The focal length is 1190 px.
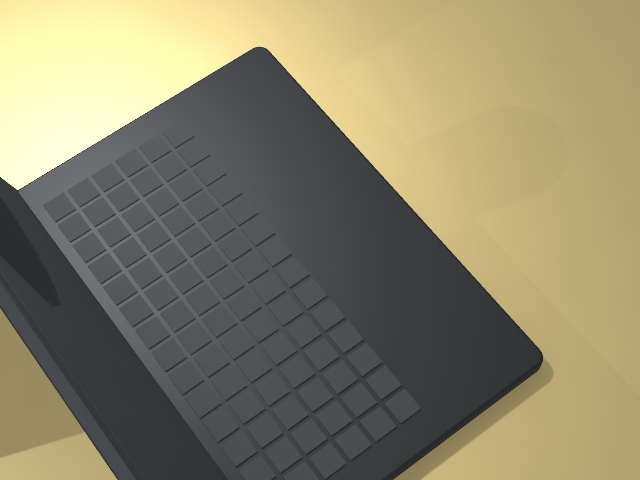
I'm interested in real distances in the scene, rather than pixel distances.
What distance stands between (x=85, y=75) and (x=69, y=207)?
4.63 inches

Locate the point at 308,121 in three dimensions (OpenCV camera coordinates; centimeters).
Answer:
(-0.8, -8.2, 82.1)

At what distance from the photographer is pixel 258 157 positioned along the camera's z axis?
0.81 m

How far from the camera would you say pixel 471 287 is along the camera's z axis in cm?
76.0

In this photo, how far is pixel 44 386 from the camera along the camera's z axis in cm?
74.6

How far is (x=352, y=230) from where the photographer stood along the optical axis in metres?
0.78

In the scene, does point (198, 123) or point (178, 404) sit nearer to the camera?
point (178, 404)

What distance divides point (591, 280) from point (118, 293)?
30.6 cm

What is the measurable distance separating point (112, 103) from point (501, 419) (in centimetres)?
35.2

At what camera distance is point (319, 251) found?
77.4cm

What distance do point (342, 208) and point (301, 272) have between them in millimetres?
55

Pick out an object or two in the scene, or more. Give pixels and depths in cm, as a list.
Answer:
- laptop [248, 295]: 75.9 cm

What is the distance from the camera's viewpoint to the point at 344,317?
2.462ft

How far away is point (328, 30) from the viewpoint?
873mm

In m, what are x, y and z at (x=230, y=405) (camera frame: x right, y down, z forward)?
(-0.055, 0.101, 0.724)

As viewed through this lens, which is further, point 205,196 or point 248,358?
point 205,196

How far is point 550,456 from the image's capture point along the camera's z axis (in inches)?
28.31

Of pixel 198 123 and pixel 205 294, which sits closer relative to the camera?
pixel 205 294
